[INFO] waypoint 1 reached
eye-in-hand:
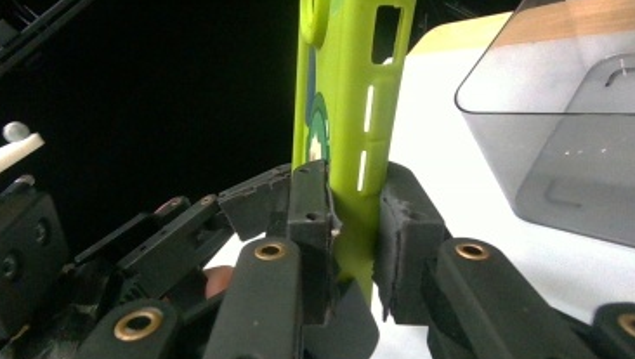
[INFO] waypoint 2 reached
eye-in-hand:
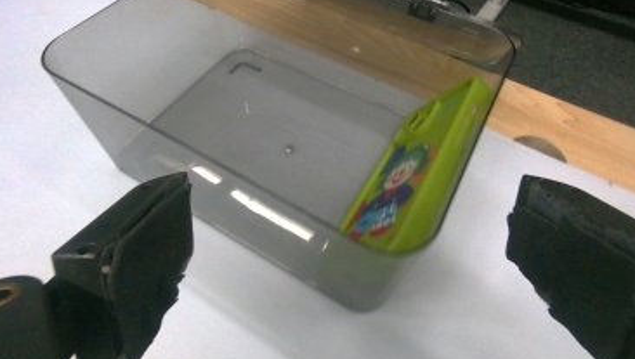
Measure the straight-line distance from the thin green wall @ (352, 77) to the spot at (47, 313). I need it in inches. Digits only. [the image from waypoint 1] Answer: 5.2
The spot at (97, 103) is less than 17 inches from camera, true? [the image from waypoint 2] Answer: Yes
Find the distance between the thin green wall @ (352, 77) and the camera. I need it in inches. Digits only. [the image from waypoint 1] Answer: 3.0
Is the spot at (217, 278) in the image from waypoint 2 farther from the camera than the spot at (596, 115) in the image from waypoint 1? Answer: Yes
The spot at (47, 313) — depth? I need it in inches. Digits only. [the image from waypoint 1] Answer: 5.1
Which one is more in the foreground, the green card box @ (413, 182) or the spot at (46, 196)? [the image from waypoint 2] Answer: green card box @ (413, 182)
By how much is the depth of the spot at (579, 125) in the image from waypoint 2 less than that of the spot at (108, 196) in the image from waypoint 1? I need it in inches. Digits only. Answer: 19.5
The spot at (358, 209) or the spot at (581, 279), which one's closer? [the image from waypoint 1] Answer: spot at (358, 209)
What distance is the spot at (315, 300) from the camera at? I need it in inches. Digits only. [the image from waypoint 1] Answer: 2.9
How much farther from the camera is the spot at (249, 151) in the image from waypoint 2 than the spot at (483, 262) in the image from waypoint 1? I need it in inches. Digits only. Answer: 8.8
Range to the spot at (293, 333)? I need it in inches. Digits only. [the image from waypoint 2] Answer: 8.8
